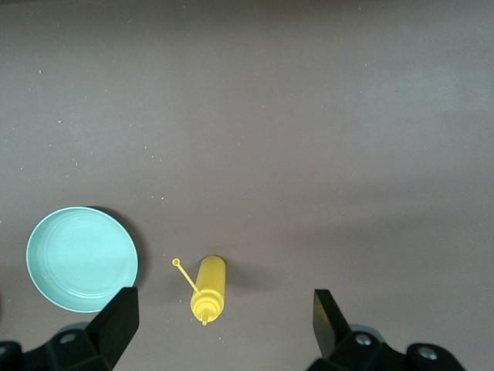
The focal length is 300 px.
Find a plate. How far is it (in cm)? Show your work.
Position in the image: (81, 254)
Edges: (39, 290), (120, 225)
Span in the image = √((120 − 39)² + (290 − 225)²) = 104 px
Real span ≈ 19.1 cm
Distance = focal length × real span / span in the image = 300 × 19.1 / 104 = 55.1 cm
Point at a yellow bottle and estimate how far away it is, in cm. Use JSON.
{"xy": [208, 297], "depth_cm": 41.0}
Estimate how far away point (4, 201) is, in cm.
54.2
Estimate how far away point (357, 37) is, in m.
0.511
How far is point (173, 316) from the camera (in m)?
0.575
